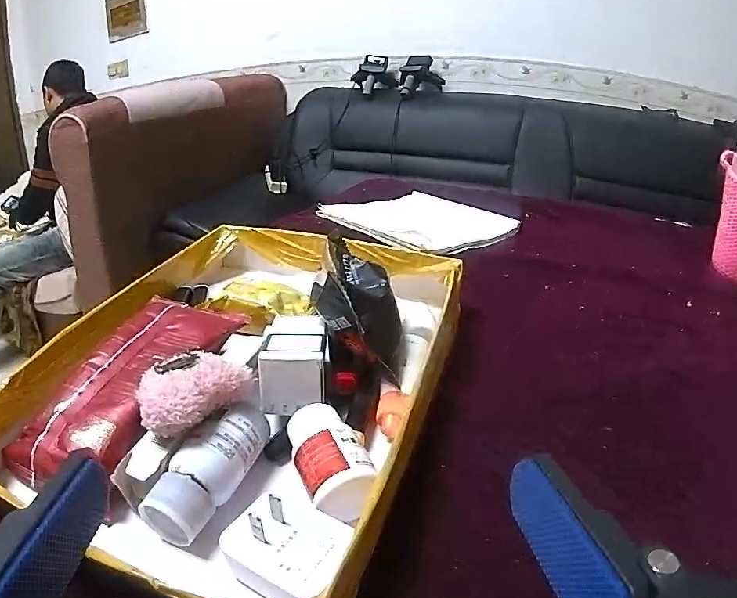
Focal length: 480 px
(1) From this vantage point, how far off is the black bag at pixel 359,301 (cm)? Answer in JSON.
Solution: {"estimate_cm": 25.0}
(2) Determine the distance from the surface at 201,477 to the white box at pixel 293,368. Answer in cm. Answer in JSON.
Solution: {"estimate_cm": 7.1}
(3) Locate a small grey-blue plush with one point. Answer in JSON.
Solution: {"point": null}
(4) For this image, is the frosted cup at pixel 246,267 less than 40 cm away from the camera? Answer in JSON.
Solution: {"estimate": null}
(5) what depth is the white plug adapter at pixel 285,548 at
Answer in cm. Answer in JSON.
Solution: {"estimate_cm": 15.7}
